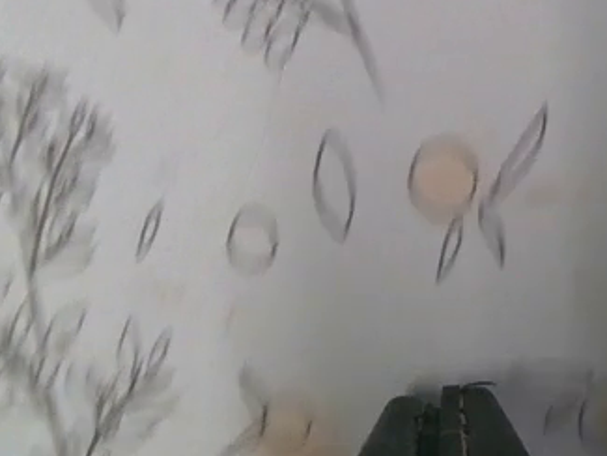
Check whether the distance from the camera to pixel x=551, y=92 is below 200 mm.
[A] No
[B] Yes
B
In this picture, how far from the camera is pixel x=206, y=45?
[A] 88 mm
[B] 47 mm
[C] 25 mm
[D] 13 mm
A
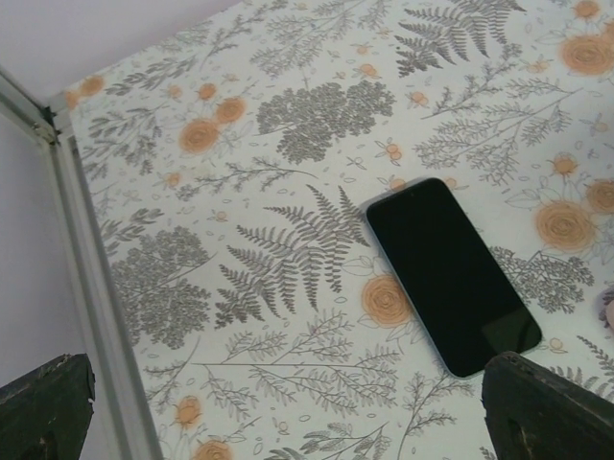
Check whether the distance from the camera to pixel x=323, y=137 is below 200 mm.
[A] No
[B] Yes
A
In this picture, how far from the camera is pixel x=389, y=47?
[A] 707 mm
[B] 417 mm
B
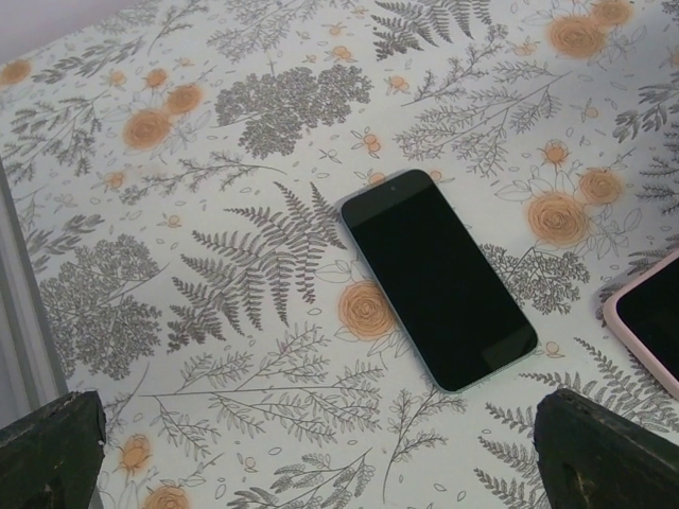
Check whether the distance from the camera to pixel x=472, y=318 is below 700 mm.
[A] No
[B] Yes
B
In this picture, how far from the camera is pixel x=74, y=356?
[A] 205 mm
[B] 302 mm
B
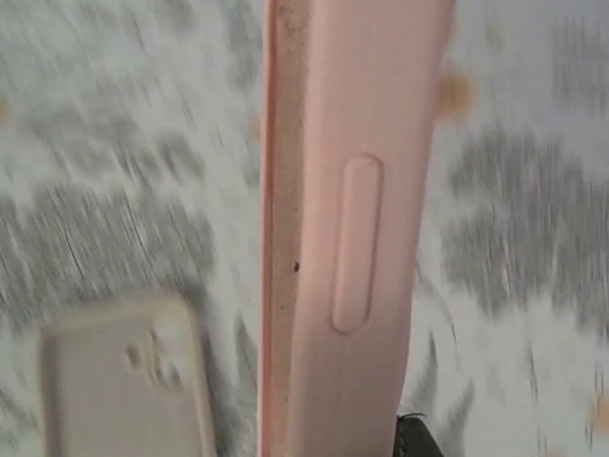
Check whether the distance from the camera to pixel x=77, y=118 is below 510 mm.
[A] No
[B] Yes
B
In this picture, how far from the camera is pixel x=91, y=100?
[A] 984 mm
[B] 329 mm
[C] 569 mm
B
